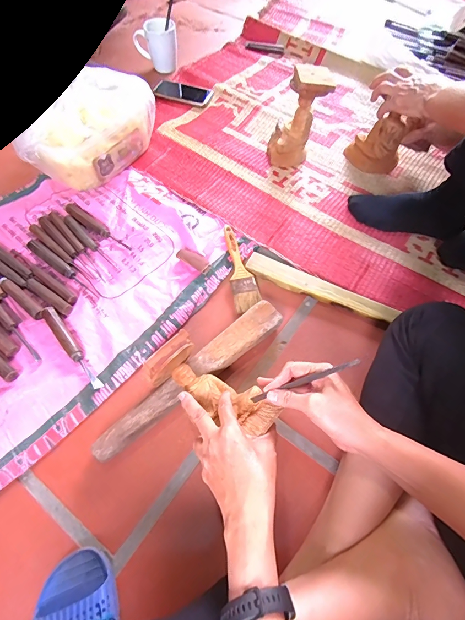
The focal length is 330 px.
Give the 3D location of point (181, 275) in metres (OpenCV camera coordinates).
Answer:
(-0.093, -0.064, 0.608)

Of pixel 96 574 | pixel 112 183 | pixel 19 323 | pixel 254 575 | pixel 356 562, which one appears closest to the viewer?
pixel 254 575

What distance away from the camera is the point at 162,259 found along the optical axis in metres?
0.62

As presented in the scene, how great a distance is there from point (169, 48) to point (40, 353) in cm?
87.0

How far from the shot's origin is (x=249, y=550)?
289mm

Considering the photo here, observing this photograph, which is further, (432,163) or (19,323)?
(432,163)

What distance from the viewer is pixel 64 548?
0.41 m

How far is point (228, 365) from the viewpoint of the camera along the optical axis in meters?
0.50

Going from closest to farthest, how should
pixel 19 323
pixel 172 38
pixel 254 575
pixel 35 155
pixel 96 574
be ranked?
1. pixel 254 575
2. pixel 96 574
3. pixel 19 323
4. pixel 35 155
5. pixel 172 38

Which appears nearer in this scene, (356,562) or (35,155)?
(356,562)

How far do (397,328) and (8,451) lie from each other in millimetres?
549

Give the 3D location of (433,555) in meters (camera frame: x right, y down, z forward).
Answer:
(0.205, 0.250, 0.337)

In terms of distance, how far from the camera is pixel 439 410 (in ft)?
1.29

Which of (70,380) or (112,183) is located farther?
(112,183)

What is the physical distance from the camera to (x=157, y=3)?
1.17 metres

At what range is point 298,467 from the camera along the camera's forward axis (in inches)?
18.09

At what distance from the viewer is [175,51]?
91.0 centimetres

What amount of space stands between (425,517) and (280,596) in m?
0.19

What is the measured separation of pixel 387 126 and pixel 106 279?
631 millimetres

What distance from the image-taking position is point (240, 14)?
1118 mm

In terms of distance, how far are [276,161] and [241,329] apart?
16.91 inches

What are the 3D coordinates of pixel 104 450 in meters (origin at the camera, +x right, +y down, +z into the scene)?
(-0.169, 0.185, 0.436)

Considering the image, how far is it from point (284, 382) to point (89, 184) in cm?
58.4
